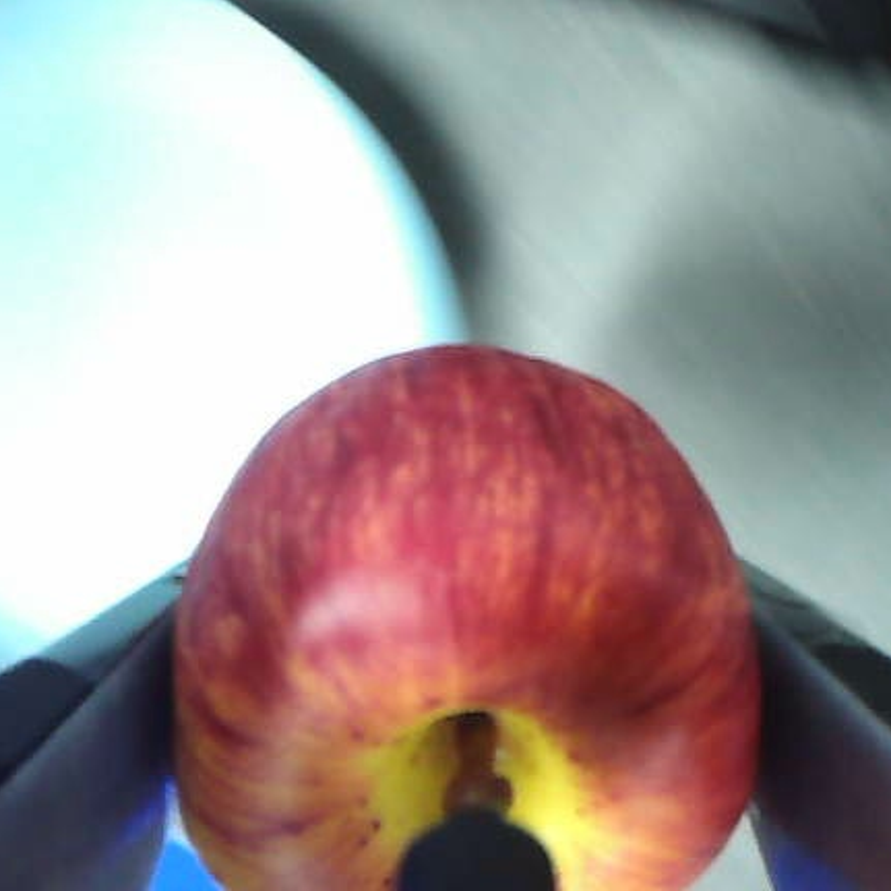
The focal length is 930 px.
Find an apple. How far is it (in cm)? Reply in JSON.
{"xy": [470, 623], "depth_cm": 8.3}
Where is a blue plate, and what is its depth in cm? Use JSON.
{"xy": [75, 292], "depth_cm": 26.2}
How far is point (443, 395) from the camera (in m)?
0.095
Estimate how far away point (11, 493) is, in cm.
26.5
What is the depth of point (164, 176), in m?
0.253
